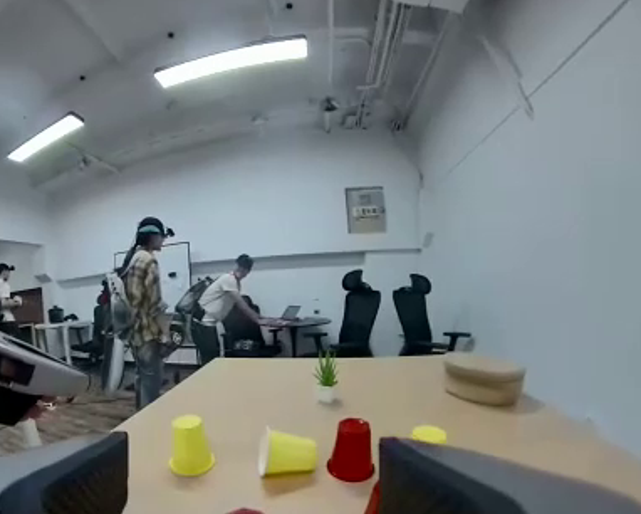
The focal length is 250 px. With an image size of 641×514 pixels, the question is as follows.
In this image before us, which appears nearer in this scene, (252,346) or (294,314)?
(252,346)

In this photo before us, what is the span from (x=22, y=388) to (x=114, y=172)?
4.350 metres

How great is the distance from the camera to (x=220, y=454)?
310 mm

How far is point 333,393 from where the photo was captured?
0.553 meters

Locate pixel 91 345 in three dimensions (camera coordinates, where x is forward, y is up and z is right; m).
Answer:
(2.316, -1.057, -3.008)

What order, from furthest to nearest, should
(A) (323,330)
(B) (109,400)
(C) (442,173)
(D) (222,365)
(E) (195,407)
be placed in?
(A) (323,330) → (C) (442,173) → (B) (109,400) → (D) (222,365) → (E) (195,407)

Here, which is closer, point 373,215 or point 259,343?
point 259,343

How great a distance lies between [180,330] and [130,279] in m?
0.824

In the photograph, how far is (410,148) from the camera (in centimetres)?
321.6

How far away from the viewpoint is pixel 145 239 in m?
1.539

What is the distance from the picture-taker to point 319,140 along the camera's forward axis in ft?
10.501

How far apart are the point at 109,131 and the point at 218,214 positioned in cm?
184.3

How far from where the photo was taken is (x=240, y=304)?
222.2 centimetres

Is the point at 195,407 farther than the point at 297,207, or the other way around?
the point at 297,207

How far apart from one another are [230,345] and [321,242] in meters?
1.553

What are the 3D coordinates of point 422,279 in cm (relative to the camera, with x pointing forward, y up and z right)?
(219.8, -17.0, 86.5)

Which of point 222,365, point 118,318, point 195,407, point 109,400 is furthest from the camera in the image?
point 109,400

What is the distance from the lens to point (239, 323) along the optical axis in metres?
2.569

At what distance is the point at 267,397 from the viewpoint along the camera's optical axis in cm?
57.0

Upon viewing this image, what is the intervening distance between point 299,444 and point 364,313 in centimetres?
182.8

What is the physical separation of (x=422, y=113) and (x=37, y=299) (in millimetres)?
6397

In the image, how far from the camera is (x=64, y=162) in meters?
2.593

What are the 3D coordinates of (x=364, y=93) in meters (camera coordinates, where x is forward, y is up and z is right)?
(2.695, 1.759, 0.541)
